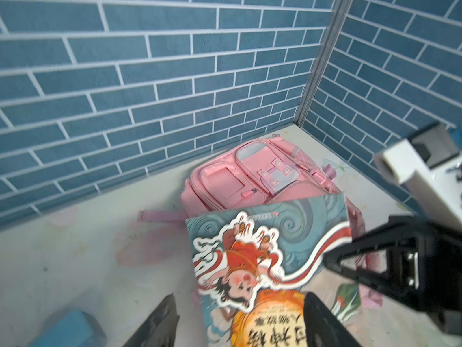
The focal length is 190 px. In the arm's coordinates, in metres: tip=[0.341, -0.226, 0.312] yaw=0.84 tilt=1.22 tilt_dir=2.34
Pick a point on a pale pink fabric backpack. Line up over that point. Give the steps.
Pale pink fabric backpack: at (229, 180)
Going straight down, the gripper lands at: (218, 335)
Error right in the image ≈ 0.017 m
Error up in the image ≈ 0.308 m
Image right, in the arm's axes = (cos(yaw), sin(yaw)) = (cos(0.84), sin(0.84)) = (0.667, 0.745)
Image up, in the arm's axes = (-sin(yaw), cos(yaw)) = (-0.745, 0.667)
Move = error right × image right + error up × image up = 0.017 × (0.667, 0.745) + 0.308 × (-0.745, 0.667) = (-0.218, 0.218) m
Target = tip + move = (0.341, -0.226) + (-0.218, 0.218) = (0.123, -0.008) m
Distance to move = √((-0.218)² + 0.218²) = 0.308 m
Lined up before moving (within 0.02 m)? 0.308 ≥ 0.02, so no
